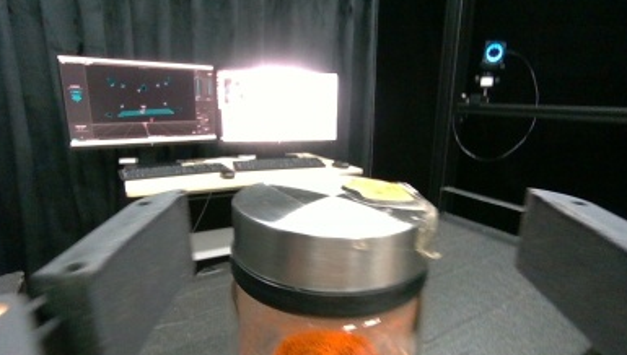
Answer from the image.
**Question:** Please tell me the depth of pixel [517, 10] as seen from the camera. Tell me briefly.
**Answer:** About 1.20 m from the camera.

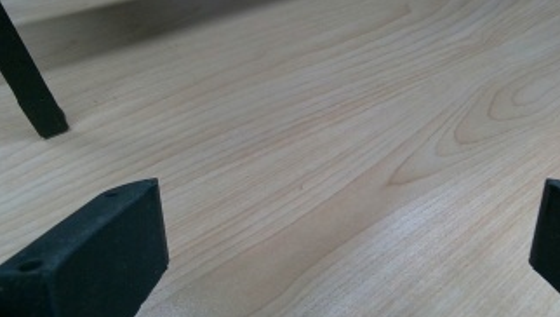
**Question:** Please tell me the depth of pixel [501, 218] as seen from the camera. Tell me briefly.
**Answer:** About 0.10 m from the camera.

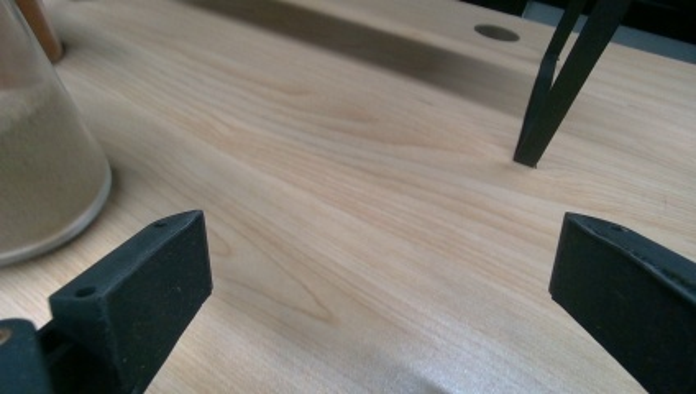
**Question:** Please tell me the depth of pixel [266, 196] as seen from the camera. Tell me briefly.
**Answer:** About 0.13 m from the camera.

